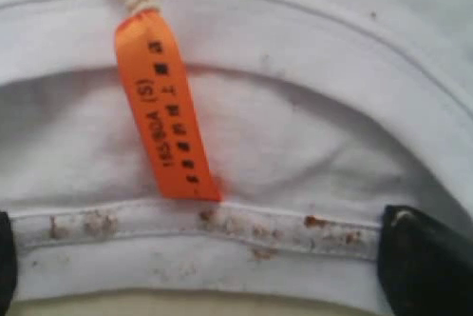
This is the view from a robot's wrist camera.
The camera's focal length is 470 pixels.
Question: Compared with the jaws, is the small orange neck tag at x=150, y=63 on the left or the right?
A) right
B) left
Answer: B

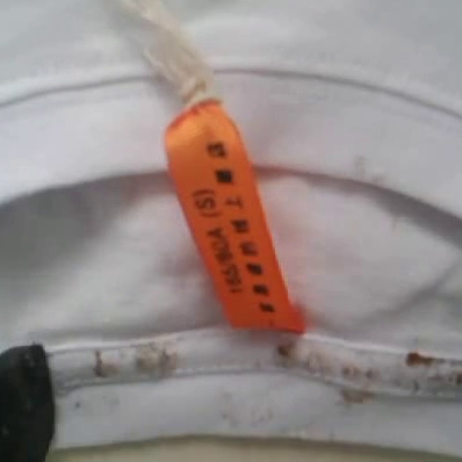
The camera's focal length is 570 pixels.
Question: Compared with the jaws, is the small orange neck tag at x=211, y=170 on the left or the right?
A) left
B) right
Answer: A

